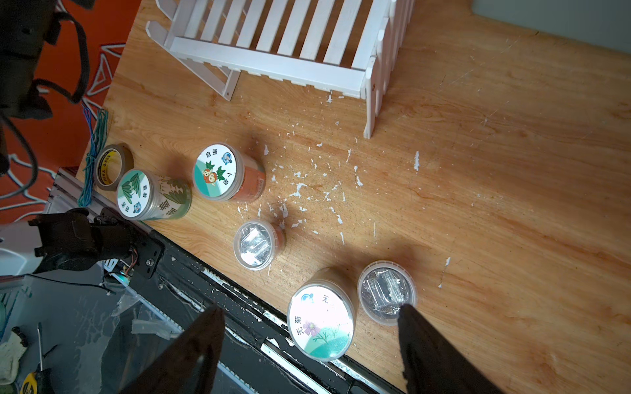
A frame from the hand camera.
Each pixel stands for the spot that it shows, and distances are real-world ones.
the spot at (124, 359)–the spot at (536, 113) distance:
813 mm
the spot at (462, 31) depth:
336 mm
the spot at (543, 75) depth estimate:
301 mm
